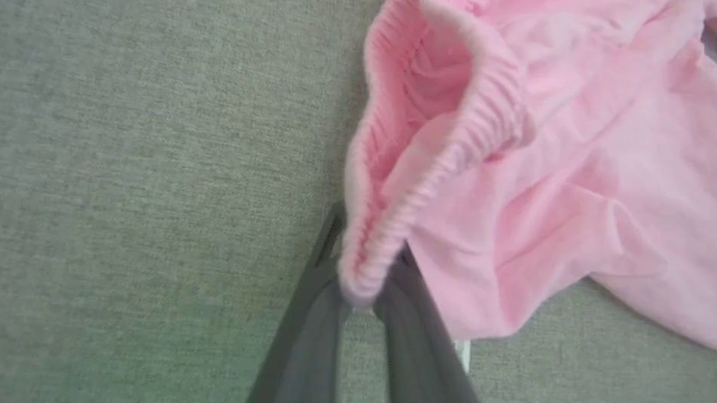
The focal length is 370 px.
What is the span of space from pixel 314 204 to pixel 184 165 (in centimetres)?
4.4

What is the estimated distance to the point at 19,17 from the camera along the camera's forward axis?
4.28 inches

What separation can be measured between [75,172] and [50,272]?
0.096 feet

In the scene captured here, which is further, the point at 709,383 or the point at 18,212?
the point at 709,383

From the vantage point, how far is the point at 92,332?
0.098 meters

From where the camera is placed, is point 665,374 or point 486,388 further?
point 665,374

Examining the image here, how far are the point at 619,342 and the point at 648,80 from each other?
0.388 ft

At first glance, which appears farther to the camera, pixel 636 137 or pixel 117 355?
pixel 636 137

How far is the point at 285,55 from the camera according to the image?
133mm

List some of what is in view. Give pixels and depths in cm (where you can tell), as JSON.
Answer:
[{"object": "gathered waistband", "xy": [361, 282]}, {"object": "shorts", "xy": [584, 152], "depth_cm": 14.7}]

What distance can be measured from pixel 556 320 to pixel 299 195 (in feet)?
0.364

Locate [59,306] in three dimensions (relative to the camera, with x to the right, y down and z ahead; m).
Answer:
(-0.082, 0.029, 0.097)

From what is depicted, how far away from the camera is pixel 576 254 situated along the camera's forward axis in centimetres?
13.2

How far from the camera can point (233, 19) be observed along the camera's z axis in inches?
5.15

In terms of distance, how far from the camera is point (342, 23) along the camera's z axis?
0.477 feet

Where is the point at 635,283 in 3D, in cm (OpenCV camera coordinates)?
(11.3, 3.3, 15.1)

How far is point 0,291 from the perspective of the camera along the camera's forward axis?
0.094 meters

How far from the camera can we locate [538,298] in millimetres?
130
